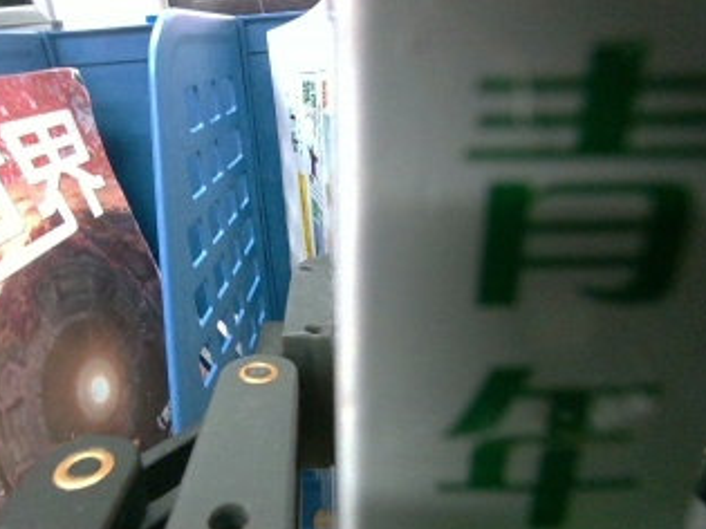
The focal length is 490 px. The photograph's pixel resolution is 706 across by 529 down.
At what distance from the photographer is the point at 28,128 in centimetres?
15.6

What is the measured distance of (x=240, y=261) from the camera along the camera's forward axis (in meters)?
0.19

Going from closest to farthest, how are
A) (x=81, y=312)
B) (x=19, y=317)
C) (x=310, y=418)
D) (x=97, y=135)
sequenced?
(x=310, y=418), (x=19, y=317), (x=81, y=312), (x=97, y=135)

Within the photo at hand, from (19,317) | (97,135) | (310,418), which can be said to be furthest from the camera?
(97,135)

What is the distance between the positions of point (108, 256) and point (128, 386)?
5.0 centimetres

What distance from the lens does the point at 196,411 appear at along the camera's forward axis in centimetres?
13.7

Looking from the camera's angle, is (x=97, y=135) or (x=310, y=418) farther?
(x=97, y=135)

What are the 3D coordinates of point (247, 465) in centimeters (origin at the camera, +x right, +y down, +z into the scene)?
(-1.4, 2.7, 6.4)

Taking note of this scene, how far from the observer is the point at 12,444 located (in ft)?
0.41

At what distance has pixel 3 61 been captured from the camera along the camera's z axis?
172 millimetres

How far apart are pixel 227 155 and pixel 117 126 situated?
70 mm

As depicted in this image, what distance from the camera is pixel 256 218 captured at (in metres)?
0.21

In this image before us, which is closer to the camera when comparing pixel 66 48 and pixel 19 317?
pixel 19 317

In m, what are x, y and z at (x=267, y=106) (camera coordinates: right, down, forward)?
(-0.036, -0.066, 0.203)

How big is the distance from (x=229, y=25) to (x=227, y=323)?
0.11 m

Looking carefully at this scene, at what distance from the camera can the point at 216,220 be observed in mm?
161

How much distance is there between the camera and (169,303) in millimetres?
124

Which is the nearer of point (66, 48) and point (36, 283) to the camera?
point (36, 283)

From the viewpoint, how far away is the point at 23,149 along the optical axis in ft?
0.50

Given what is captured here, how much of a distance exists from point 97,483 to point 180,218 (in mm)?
82

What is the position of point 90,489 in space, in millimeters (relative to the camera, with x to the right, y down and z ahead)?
(-34, 29, 60)

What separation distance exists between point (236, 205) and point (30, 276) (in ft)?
0.23

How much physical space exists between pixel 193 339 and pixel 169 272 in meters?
0.02
